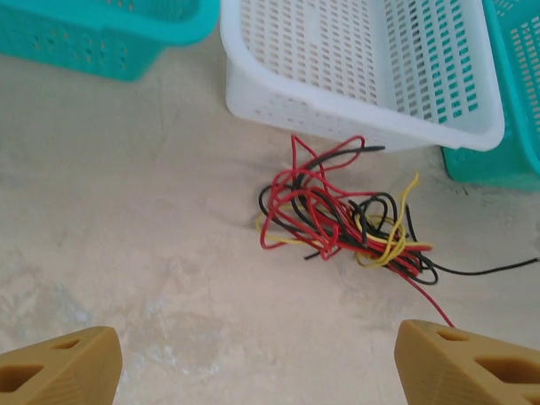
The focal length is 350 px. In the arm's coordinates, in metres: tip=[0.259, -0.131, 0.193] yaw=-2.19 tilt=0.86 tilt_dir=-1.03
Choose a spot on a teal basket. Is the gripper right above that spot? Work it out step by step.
Teal basket: pixel (74, 40)
Where the gripper would land: (149, 328)
Error right in the picture ≈ -0.074 m
Error up in the picture ≈ 0.172 m
Picture right, in the arm's axes = (cos(yaw), sin(yaw)) = (cos(-2.19), sin(-2.19)) = (-0.580, -0.814)
Picture up, in the arm's axes = (-sin(yaw), cos(yaw)) = (0.814, -0.580)
Move = error right * picture right + error up * picture up = -0.074 * (-0.580, -0.814) + 0.172 * (0.814, -0.580) = (0.183, -0.040) m
Target = tip + move = (0.259, -0.131) + (0.183, -0.040) = (0.442, -0.171) m
Distance to move = sqrt(0.183^2 + (-0.040)^2) = 0.187 m
Lined up (within 0.02 m)? 0.187 >= 0.02, so no
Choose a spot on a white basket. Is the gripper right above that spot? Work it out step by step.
White basket: pixel (394, 71)
Where the gripper would land: (149, 328)
Error right in the picture ≈ 0.241 m
Error up in the picture ≈ 0.280 m
Picture right, in the arm's axes = (cos(yaw), sin(yaw)) = (cos(-2.19), sin(-2.19)) = (-0.580, -0.814)
Picture up, in the arm's axes = (-sin(yaw), cos(yaw)) = (0.814, -0.580)
Move = error right * picture right + error up * picture up = 0.241 * (-0.580, -0.814) + 0.280 * (0.814, -0.580) = (0.088, -0.359) m
Target = tip + move = (0.259, -0.131) + (0.088, -0.359) = (0.347, -0.490) m
Distance to move = sqrt(0.088^2 + (-0.359)^2) = 0.370 m
Lined up (within 0.02 m)? 0.370 >= 0.02, so no
